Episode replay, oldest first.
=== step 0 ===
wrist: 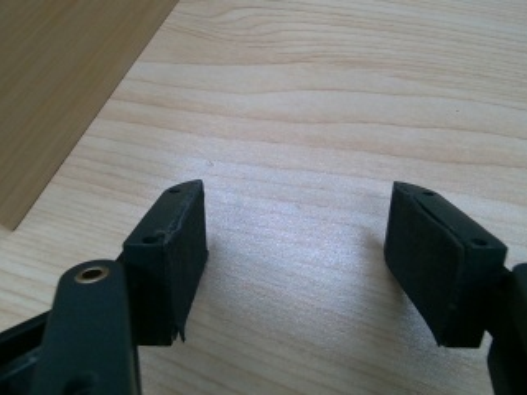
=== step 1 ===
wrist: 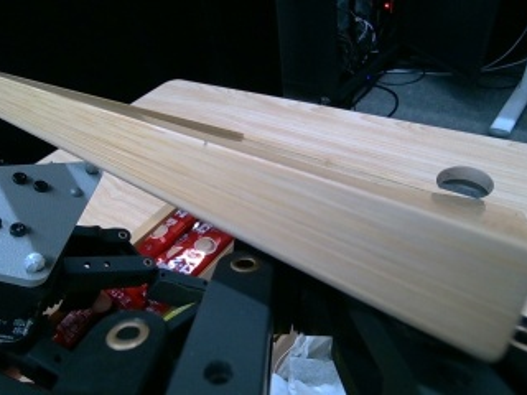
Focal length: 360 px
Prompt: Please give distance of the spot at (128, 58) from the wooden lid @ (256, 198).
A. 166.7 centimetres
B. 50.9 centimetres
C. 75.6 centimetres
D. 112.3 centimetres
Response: D

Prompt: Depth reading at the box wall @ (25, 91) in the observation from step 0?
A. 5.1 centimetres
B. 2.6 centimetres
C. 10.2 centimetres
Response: C

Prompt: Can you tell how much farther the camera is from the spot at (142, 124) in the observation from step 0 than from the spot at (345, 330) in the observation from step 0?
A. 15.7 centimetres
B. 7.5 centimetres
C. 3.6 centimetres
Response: C

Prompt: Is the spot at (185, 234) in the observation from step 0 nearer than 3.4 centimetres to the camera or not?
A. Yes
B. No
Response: B

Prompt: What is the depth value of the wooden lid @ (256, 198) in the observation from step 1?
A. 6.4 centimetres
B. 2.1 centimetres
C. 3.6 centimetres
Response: A

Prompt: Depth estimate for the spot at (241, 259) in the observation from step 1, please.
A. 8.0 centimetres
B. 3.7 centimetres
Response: A

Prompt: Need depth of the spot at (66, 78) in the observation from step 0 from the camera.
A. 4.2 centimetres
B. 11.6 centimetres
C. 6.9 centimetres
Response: B

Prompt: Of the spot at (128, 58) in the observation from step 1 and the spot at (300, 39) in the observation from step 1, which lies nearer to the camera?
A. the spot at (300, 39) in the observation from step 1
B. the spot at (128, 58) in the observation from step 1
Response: B

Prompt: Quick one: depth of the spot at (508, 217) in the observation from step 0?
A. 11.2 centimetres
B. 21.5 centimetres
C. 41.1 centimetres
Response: A

